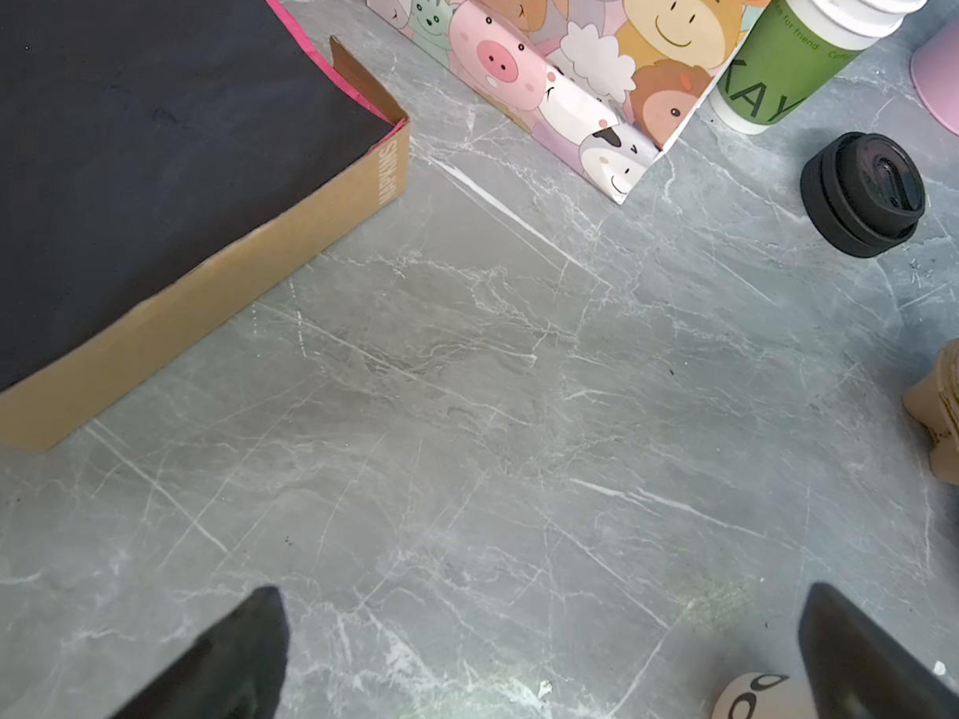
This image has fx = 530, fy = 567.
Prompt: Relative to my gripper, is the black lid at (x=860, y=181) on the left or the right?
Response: right

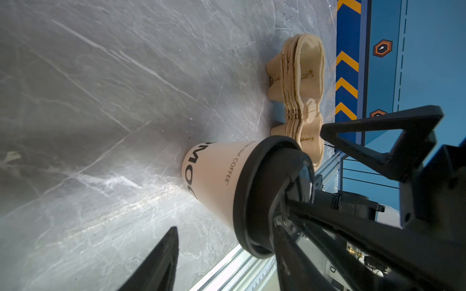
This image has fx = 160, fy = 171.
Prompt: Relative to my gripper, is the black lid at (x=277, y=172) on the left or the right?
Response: right

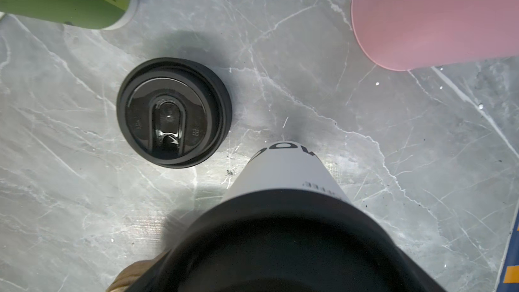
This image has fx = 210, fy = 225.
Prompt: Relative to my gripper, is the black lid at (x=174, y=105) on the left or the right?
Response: left

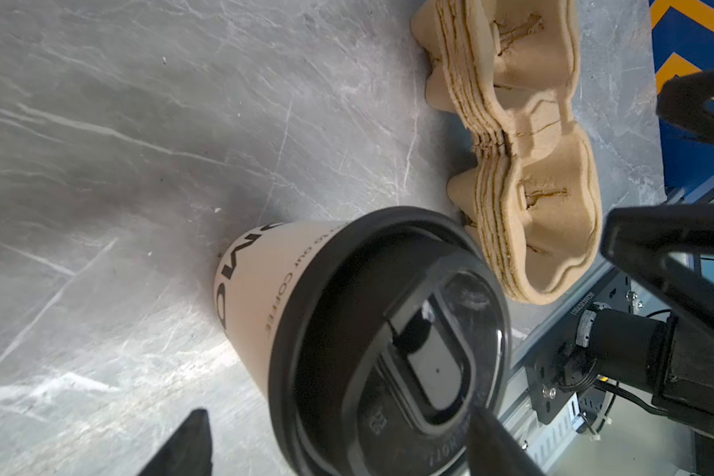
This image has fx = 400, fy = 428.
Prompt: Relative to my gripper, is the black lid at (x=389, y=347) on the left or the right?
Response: right

